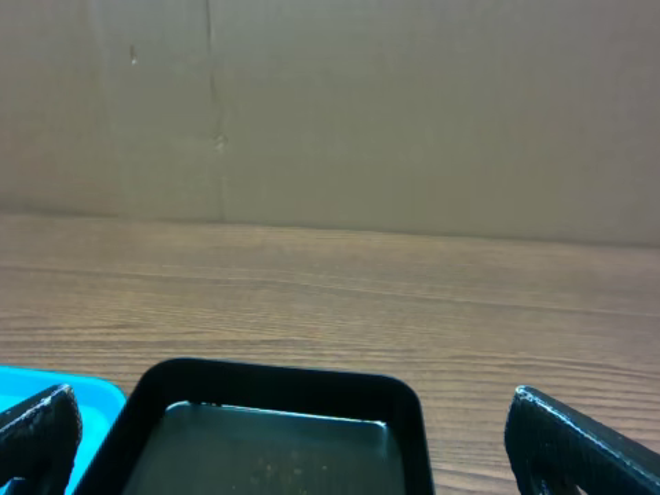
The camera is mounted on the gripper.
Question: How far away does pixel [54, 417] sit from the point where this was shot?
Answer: 8.2 centimeters or so.

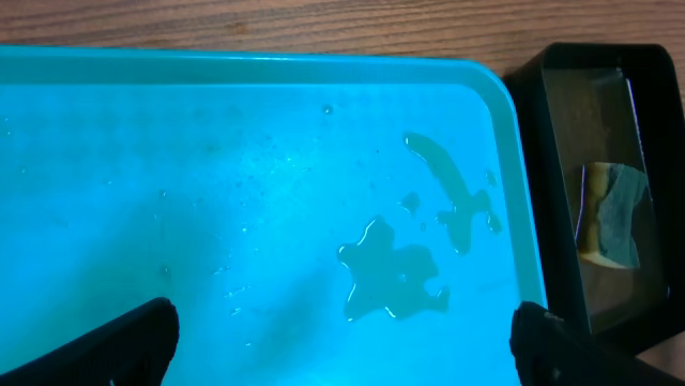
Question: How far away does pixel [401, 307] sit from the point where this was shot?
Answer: 25.6 centimeters or so.

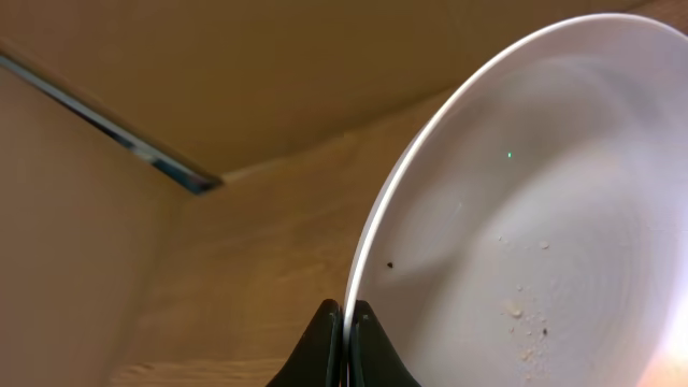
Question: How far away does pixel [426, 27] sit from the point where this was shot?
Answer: 45.4 centimeters or so.

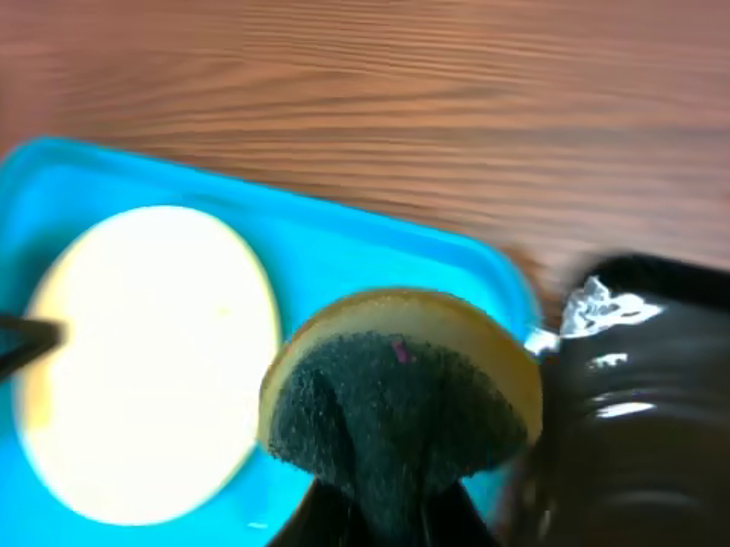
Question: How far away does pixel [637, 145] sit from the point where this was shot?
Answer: 24.3 centimeters or so.

